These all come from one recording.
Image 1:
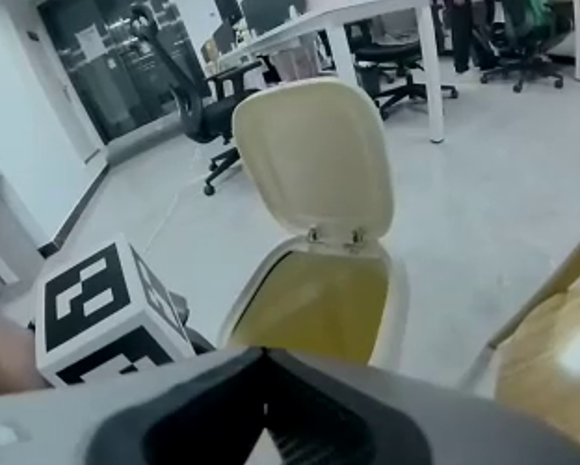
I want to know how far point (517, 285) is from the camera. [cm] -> In this image, the depth of point (517, 285) is roughly 66.4 cm.
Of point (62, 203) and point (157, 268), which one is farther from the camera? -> Comparing point (157, 268) with point (62, 203), the object at greater depth is point (62, 203).
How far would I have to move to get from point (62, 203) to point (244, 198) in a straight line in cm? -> The straight-line distance between point (62, 203) and point (244, 198) is 178.8 cm.
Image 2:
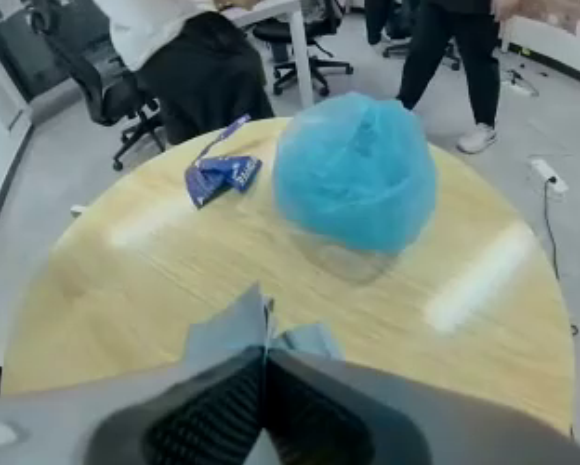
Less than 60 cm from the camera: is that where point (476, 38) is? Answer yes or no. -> no
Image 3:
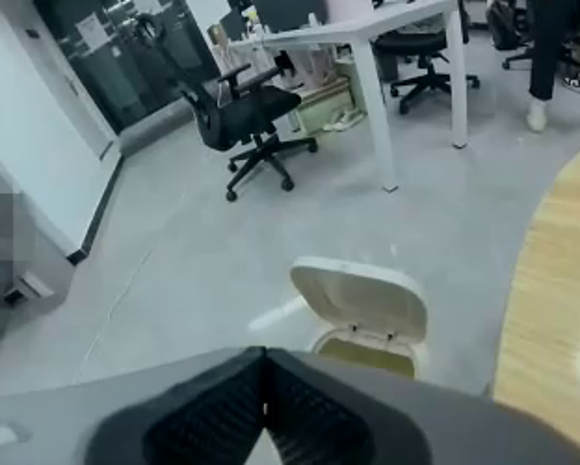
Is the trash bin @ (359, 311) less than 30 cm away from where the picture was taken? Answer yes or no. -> no
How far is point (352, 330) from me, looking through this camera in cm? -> Measured from the camera, point (352, 330) is 49.7 cm away.
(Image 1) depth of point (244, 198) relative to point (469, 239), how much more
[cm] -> The camera's distance to point (244, 198) is greater than its distance to point (469, 239) by 66.4 cm.
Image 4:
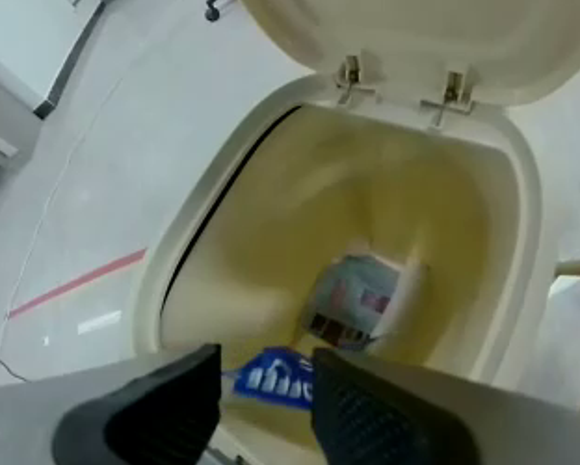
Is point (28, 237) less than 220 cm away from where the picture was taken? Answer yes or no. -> yes
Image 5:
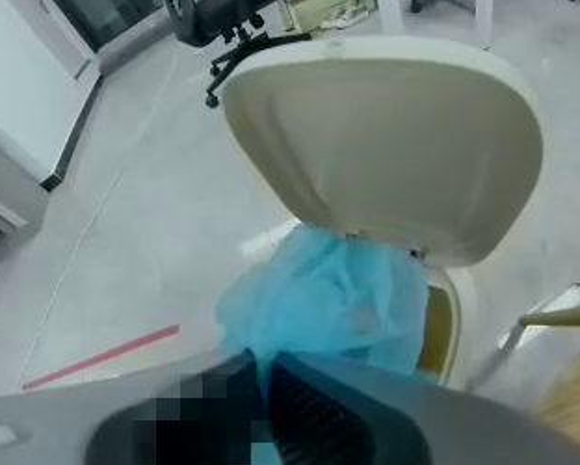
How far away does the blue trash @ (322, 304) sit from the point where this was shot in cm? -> In this image, the depth of the blue trash @ (322, 304) is roughly 11.4 cm.
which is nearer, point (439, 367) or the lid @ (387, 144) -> Measured from the camera, the closer of point (439, 367) and the lid @ (387, 144) is the lid @ (387, 144).
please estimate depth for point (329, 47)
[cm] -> The camera depth at point (329, 47) is 10.1 cm.
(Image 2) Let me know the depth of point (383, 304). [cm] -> Point (383, 304) lies at roughly 22.5 cm from the camera.
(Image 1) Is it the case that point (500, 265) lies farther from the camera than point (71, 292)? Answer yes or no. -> yes
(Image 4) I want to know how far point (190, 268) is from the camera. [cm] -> Looking through the camera, point (190, 268) is about 20.0 cm away.
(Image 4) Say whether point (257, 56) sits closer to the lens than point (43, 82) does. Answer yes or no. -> yes
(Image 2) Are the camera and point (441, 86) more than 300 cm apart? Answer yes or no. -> no
